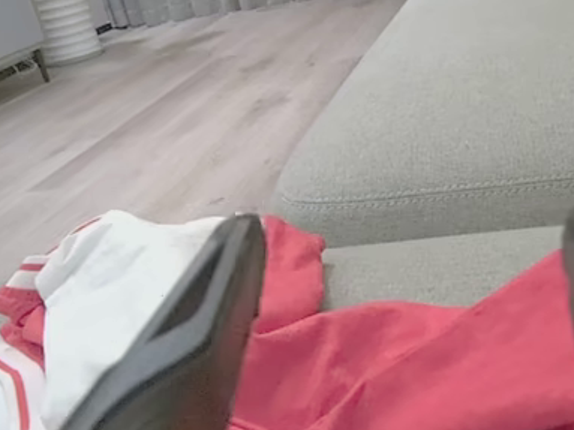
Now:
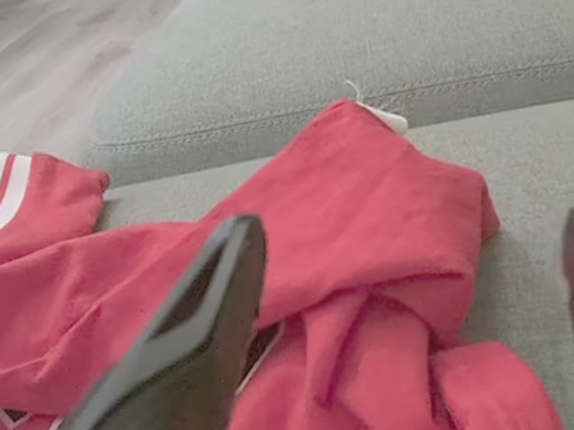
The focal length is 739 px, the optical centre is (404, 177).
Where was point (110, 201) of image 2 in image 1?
[326, 265]
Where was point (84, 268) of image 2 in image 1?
[339, 342]
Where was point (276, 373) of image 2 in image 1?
out of view
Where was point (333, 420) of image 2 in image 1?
out of view
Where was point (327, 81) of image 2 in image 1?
[515, 160]
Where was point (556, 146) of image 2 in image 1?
out of view
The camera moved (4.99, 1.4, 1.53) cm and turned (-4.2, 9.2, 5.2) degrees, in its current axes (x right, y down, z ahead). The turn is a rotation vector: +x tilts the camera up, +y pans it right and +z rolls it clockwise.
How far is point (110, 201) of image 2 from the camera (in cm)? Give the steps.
In image 1: (326, 265)
Lens distortion: small
Without the rotation = (326, 265) rotated by (4.2, -9.2, -5.2) degrees = (210, 225)
Shift in x = 210 - 110 = 100 px
Pixels from centre = 210 - 404 = -194 px
Depth = (focal length * move right - pixels from centre * move ahead) / shift = (739 * 4.99 - (-194) * 1.53) / 100 = (3687.61 - (-296.82)) / 100 = 3984.43 / 100 = 39.8 cm
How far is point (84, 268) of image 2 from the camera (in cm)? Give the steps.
In image 1: (339, 342)
Lens distortion: small
Without the rotation = (339, 342) rotated by (4.2, -9.2, -5.2) degrees = (232, 300)
Shift in x = 232 - 84 = 148 px
Pixels from centre = 232 - 404 = -172 px
Depth = (focal length * move right - pixels from centre * move ahead) / shift = (739 * 4.99 - (-172) * 1.53) / 148 = (3687.61 - (-263.16)) / 148 = 3950.77 / 148 = 26.7 cm
